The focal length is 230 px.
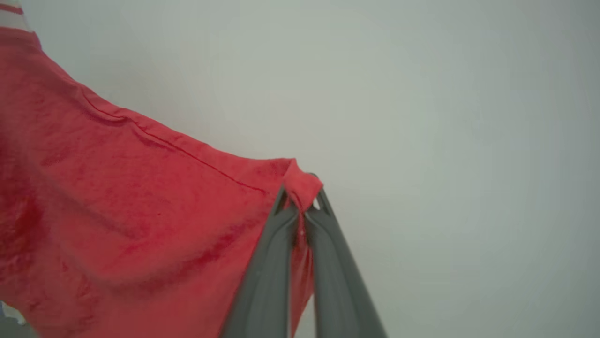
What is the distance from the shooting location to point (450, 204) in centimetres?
27.0

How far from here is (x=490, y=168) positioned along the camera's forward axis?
0.883 feet

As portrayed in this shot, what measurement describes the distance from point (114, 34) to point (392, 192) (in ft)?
1.41

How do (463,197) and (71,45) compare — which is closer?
(463,197)

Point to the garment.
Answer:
[117, 206]

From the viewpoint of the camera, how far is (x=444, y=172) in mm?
268

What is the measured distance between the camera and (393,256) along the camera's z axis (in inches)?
12.00

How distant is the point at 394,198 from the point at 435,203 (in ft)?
0.16

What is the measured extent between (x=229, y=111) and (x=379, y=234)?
10.03 inches

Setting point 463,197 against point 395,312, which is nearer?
point 463,197

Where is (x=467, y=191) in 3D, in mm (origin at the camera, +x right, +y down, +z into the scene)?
(198, 30, 264)

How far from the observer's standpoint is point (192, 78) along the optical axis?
29.7 centimetres

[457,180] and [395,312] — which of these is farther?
[395,312]

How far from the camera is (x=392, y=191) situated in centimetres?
28.1

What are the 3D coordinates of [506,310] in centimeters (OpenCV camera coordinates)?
(28.1, 19.5, 29.0)

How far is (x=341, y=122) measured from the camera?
0.27m

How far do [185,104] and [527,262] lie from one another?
1.587 feet

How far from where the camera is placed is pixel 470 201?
0.867ft
